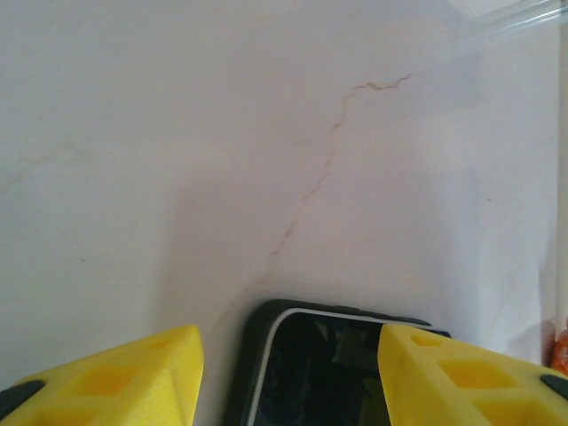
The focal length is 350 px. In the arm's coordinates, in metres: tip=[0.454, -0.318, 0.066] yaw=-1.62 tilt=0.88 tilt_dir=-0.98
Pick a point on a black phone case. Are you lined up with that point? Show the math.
Black phone case: pixel (261, 319)
Going straight down, the gripper lands at: (208, 314)
Offset right in the image ≈ 0.016 m
Offset up in the image ≈ -0.003 m
Image right, in the arm's axes = (cos(yaw), sin(yaw)) = (cos(-1.62), sin(-1.62)) = (-0.049, -0.999)
Image up, in the arm's axes = (-sin(yaw), cos(yaw)) = (0.999, -0.049)
Move = offset right * image right + offset up * image up = 0.016 * (-0.049, -0.999) + (-0.003) * (0.999, -0.049) = (-0.004, -0.016) m
Goal = tip + move = (0.454, -0.318) + (-0.004, -0.016) = (0.450, -0.334) m
Distance to move = sqrt((-0.004)^2 + (-0.016)^2) = 0.016 m
Lined up (within 0.02 m)? 0.016 < 0.02, so yes
